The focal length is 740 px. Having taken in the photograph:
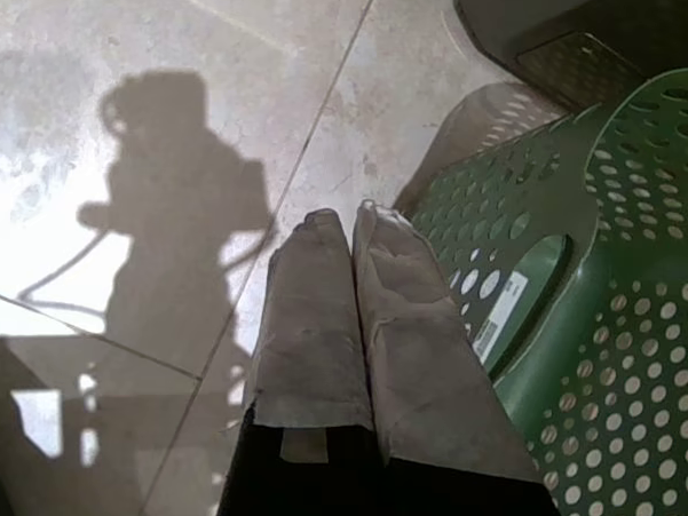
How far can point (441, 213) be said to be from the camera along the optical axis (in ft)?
2.02

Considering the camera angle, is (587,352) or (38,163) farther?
(587,352)

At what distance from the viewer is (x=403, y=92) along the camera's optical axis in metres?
0.71

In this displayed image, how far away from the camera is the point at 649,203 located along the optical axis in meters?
0.65

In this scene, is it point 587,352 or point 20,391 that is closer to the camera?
point 20,391

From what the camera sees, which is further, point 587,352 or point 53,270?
point 587,352

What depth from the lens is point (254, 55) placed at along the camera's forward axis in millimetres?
669

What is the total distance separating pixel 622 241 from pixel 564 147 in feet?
1.01

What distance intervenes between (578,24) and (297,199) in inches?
10.99

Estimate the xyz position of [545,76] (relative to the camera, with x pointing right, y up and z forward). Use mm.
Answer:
(184, 169, 697)

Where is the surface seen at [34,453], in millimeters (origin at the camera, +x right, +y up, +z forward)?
(-272, -172, 627)

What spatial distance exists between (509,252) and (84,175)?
1.250 ft

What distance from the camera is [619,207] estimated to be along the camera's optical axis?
0.69 meters

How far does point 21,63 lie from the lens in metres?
0.61

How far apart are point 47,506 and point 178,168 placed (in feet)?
1.05

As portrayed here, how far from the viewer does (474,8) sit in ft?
2.20

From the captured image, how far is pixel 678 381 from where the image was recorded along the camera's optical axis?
0.64 metres

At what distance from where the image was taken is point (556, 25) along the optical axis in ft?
2.02

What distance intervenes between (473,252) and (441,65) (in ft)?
0.94

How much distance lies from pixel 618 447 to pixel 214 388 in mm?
357

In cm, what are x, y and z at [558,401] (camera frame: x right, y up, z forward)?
(20.8, -14.0, 74.1)
